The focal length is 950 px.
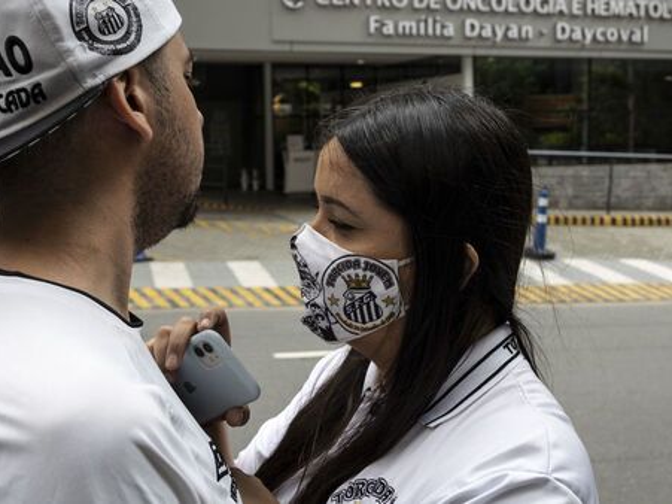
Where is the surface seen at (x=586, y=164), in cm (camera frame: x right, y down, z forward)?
(545, -190, 2059)

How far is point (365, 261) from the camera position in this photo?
6.32 feet

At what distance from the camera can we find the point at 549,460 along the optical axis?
5.02ft

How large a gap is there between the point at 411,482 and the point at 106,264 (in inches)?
28.1

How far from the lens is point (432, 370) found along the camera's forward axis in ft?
5.94

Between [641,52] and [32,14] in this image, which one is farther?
[641,52]

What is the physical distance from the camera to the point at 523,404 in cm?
166

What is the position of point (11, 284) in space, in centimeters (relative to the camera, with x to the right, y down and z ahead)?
(-39, 4, 115)

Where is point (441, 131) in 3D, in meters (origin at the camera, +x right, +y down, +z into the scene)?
(0.20, -0.22, 1.77)

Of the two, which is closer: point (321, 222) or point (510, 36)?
point (321, 222)

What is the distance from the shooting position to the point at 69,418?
1.00 meters

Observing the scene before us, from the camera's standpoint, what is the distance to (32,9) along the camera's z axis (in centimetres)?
115

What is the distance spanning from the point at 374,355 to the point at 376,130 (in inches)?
20.1

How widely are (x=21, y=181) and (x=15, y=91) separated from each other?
0.12m

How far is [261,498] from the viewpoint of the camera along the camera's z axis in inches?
66.6

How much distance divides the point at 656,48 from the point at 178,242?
38.0ft

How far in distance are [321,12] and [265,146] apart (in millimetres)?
6790

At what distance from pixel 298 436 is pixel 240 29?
55.3 feet

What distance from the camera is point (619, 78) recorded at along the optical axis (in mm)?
21242

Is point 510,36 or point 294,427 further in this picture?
point 510,36

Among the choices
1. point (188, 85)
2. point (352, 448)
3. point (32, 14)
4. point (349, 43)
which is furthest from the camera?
point (349, 43)

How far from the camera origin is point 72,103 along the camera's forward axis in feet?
3.87

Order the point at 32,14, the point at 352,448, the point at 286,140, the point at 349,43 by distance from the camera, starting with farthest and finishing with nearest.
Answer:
1. the point at 286,140
2. the point at 349,43
3. the point at 352,448
4. the point at 32,14
